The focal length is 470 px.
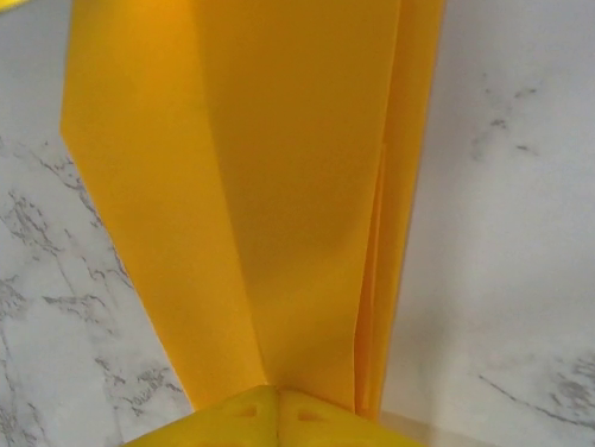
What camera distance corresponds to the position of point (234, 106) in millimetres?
92

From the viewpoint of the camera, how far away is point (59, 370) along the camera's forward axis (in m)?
0.134

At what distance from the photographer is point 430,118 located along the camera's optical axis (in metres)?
0.078

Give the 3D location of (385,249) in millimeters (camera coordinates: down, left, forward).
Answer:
(4, -15, 80)

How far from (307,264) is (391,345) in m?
0.020

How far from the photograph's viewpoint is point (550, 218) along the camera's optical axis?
0.069 m

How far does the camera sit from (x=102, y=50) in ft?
0.366

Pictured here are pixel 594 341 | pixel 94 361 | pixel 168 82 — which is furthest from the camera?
pixel 94 361

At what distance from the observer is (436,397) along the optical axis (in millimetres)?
78

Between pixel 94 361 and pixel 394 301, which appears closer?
pixel 394 301

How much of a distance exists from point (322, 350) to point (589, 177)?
0.050m

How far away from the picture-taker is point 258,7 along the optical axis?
88 mm

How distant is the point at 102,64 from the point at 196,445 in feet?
0.295

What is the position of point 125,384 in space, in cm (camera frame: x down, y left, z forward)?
(4.2, 4.5, 11.9)

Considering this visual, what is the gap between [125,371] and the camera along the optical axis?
11.9 cm

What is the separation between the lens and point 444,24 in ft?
0.249

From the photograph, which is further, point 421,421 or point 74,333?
point 74,333

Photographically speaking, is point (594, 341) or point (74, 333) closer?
point (594, 341)

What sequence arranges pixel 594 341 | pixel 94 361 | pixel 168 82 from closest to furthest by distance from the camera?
pixel 594 341 → pixel 168 82 → pixel 94 361

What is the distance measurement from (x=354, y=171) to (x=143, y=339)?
7.0cm

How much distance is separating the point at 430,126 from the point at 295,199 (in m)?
0.026

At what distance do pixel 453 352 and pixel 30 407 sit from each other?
13.4 cm

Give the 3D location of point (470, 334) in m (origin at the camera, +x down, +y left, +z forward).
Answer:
(0.018, -0.028, 0.075)
